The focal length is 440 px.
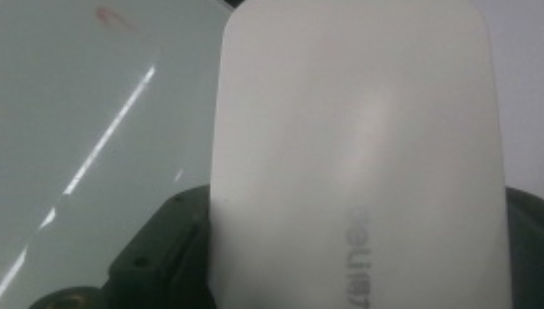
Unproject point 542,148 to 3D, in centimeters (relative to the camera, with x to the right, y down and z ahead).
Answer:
(17.4, -0.4, 26.9)

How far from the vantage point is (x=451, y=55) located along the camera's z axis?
8.4 cm

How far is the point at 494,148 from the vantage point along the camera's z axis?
0.080 metres

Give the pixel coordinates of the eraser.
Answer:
[354, 209]

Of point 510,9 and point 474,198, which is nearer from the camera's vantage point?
point 474,198

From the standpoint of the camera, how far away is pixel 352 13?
0.091 m

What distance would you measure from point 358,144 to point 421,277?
2.7cm

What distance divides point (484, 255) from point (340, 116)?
3.6cm

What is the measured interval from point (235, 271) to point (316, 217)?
1.8 cm

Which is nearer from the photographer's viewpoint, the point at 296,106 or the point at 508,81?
the point at 296,106

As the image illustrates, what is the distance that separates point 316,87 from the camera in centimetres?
8.7

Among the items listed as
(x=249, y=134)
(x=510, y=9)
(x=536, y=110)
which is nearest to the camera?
(x=249, y=134)

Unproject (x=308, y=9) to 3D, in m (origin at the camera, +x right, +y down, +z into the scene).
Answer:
(0.008, -0.030, 0.094)

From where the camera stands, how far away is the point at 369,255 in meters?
0.076

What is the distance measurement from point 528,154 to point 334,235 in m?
0.250

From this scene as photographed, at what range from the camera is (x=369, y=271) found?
76mm

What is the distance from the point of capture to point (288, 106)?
0.284 ft

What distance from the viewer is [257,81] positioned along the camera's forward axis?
0.090 m
